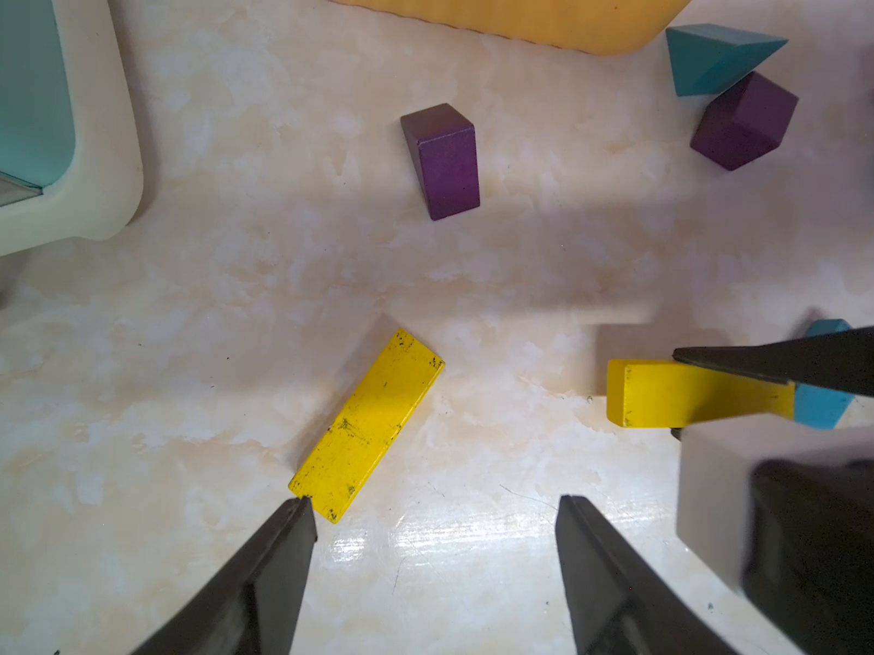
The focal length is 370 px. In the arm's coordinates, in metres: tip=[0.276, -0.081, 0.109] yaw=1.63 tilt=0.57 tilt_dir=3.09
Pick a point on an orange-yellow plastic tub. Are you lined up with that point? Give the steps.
Orange-yellow plastic tub: at (526, 19)
Where the gripper would land: (419, 434)
Gap right in the image ≈ 0.056 m
Gap up in the image ≈ 0.203 m
Image right, in the arm's axes = (cos(yaw), sin(yaw)) = (cos(1.63), sin(1.63)) = (-0.059, 0.998)
Image up, in the arm's axes = (-sin(yaw), cos(yaw)) = (-0.998, -0.059)
Move = gap right × image right + gap up × image up = 0.056 × (-0.059, 0.998) + 0.203 × (-0.998, -0.059) = (-0.206, 0.044) m
New position = tip + move = (0.276, -0.081) + (-0.206, 0.044) = (0.070, -0.037) m
Distance to move = √((-0.206)² + 0.044²) = 0.211 m
Lined up (within 0.02 m)? 0.211 ≥ 0.02, so no
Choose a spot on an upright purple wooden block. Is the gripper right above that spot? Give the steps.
Upright purple wooden block: at (442, 164)
Where the gripper would land: (419, 434)
Gap right in the image ≈ 0.012 m
Gap up in the image ≈ 0.128 m
Image right, in the arm's axes = (cos(yaw), sin(yaw)) = (cos(1.63), sin(1.63)) = (-0.059, 0.998)
Image up, in the arm's axes = (-sin(yaw), cos(yaw)) = (-0.998, -0.059)
Move = gap right × image right + gap up × image up = 0.012 × (-0.059, 0.998) + 0.128 × (-0.998, -0.059) = (-0.128, 0.004) m
New position = tip + move = (0.276, -0.081) + (-0.128, 0.004) = (0.148, -0.077) m
Distance to move = √((-0.128)² + 0.004²) = 0.128 m
Lined up (within 0.02 m)? 0.128 ≥ 0.02, so no
